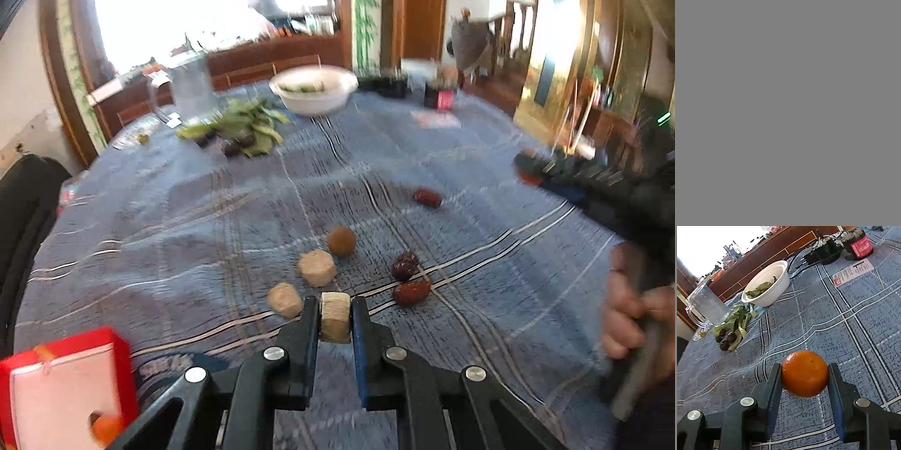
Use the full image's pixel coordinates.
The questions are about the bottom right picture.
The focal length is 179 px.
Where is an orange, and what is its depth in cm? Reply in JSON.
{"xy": [805, 373], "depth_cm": 10.5}
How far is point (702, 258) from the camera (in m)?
1.25
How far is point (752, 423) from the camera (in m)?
0.07
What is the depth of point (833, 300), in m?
0.30
